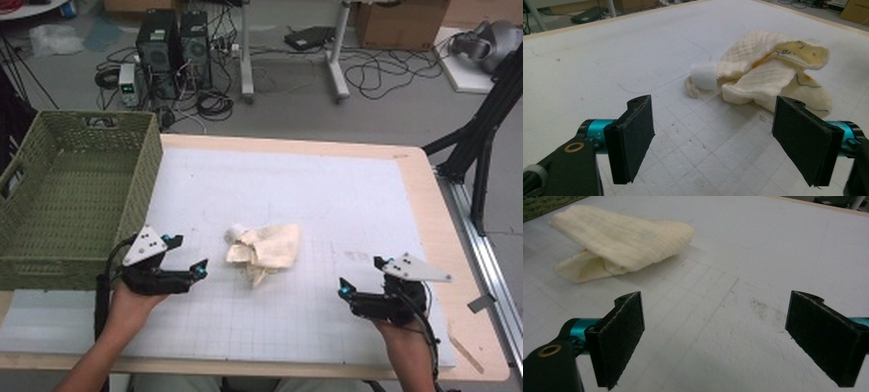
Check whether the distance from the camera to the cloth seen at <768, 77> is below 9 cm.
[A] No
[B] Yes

[A] No

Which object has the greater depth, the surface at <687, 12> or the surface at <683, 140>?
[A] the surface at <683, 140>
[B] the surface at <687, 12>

[B] the surface at <687, 12>

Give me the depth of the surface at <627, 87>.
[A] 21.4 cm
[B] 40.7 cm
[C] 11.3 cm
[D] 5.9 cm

[A] 21.4 cm

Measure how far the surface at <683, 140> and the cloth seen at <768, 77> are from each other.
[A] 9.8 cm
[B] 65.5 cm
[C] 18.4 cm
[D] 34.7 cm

[A] 9.8 cm

